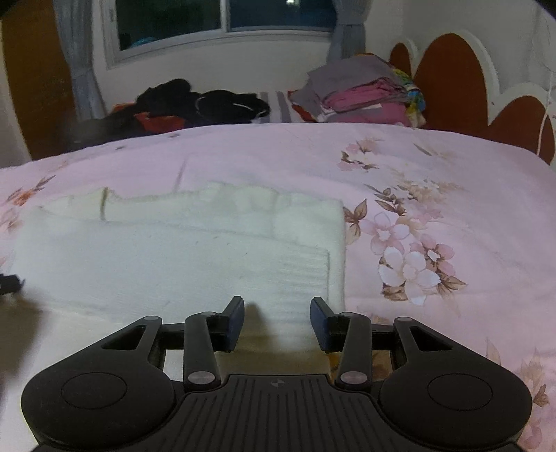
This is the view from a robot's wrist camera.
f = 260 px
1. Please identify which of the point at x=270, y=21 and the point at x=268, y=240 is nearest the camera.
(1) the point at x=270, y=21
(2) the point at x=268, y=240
2
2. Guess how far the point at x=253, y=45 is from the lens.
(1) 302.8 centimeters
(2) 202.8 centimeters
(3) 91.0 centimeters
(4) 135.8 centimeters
4
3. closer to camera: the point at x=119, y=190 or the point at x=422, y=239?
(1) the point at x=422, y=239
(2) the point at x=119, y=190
1
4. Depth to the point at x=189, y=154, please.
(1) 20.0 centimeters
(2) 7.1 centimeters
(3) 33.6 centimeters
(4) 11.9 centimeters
3
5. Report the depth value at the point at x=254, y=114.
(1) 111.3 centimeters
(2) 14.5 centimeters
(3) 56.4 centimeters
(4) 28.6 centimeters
1
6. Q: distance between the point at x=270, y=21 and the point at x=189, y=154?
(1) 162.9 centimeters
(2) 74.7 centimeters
1
